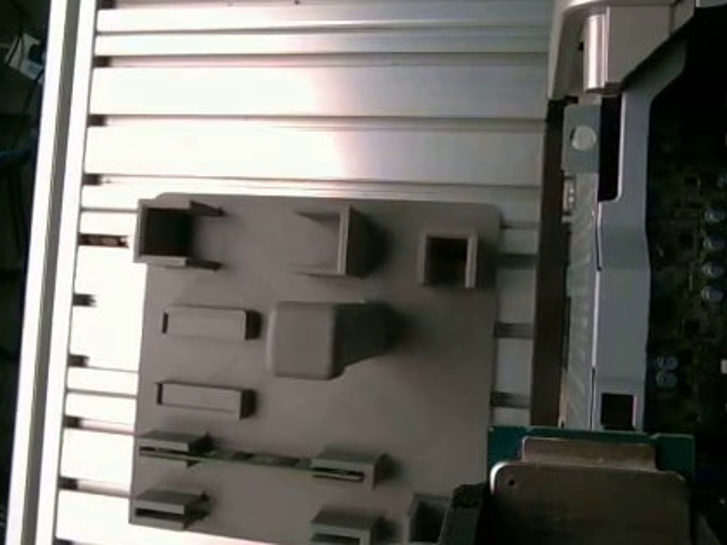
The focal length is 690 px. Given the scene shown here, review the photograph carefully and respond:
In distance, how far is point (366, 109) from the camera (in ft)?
1.34

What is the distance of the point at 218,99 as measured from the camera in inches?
17.05

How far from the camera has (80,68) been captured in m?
0.45

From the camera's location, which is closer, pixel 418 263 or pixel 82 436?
pixel 418 263

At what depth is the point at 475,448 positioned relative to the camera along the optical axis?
0.38m

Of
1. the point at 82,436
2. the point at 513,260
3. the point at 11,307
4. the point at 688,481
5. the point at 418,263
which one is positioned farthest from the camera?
the point at 11,307

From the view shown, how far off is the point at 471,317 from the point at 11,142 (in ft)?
3.75

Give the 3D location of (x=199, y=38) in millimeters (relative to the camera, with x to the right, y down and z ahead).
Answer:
(-105, -150, 439)

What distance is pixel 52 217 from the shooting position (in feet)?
1.49

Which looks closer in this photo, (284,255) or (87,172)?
(284,255)

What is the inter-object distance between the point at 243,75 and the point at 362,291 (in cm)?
15.8

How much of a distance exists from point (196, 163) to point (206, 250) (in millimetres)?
57

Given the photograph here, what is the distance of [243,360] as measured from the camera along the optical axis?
0.41 meters

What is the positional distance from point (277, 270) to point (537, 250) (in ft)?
0.50

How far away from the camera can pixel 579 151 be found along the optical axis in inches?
9.29

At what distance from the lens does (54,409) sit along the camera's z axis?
45.0 cm

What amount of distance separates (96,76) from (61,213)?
0.09 metres

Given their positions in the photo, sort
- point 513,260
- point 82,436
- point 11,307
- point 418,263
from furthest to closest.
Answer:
point 11,307, point 82,436, point 513,260, point 418,263

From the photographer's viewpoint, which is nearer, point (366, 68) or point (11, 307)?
point (366, 68)

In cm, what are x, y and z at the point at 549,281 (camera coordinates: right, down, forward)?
(9.9, 0.5, 36.2)

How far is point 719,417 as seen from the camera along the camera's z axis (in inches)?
13.26

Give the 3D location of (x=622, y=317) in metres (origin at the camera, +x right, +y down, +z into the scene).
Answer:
(0.083, 0.014, 0.215)

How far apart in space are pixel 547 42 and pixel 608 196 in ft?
0.61
